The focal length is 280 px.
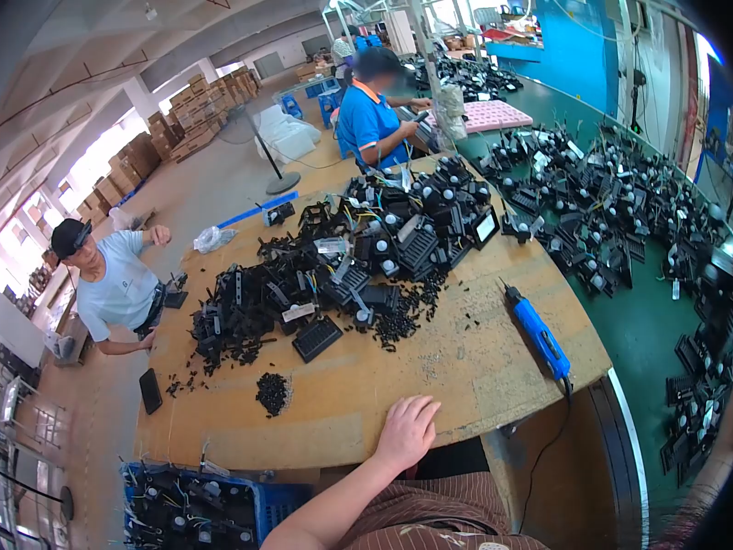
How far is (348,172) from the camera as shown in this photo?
10.052 ft

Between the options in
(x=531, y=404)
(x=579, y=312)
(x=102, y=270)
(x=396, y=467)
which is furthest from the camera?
(x=102, y=270)

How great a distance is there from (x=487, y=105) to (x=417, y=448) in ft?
5.470

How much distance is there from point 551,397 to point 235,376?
71.5cm

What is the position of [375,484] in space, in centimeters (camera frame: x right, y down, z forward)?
(2.2, 32.6, 35.4)

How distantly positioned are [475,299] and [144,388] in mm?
980

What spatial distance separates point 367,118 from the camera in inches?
44.69

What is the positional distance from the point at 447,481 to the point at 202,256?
44.82 inches

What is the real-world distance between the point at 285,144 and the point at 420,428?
3.600 meters

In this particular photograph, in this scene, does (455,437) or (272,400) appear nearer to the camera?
(455,437)

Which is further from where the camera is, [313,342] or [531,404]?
[313,342]

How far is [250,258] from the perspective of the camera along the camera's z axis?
91.0 cm

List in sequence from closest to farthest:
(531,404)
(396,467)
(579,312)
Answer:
(396,467)
(531,404)
(579,312)

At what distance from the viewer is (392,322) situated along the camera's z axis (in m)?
0.621

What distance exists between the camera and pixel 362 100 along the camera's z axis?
1.129 m

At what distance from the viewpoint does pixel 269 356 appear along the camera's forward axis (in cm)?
64.0

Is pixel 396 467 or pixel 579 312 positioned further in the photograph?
pixel 579 312

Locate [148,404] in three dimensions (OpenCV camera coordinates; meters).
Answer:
(-0.643, 0.389, 0.592)

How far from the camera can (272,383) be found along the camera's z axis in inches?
23.03

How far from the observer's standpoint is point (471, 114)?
127.2 cm

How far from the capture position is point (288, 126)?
3399 millimetres

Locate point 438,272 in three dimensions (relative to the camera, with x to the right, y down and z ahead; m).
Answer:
(0.176, -0.007, 0.681)

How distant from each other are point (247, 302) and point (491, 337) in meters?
0.613
